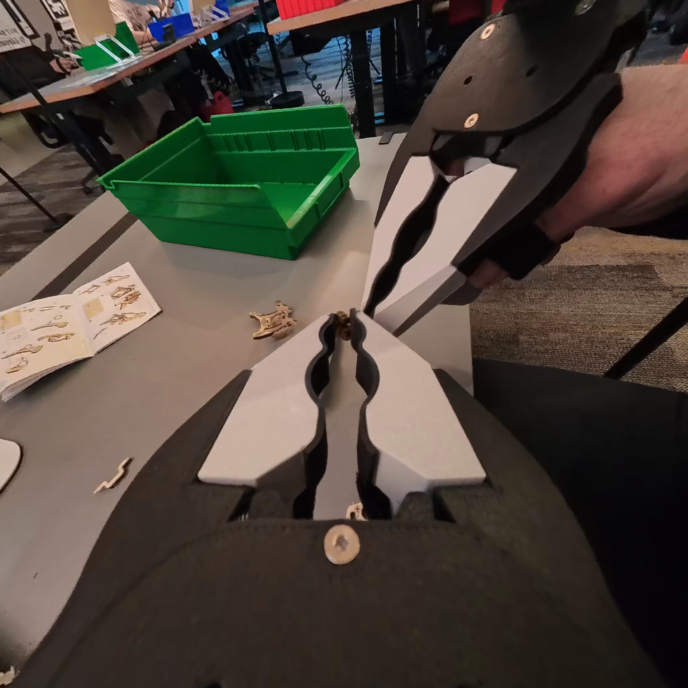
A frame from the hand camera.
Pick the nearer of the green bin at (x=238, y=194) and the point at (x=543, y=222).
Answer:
The point at (x=543, y=222)
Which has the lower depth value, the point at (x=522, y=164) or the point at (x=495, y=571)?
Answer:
The point at (x=495, y=571)
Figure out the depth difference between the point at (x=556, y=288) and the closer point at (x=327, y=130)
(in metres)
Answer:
0.694 m
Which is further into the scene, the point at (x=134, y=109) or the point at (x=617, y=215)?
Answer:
The point at (x=134, y=109)
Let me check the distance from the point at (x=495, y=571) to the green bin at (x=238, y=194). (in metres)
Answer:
0.348 m
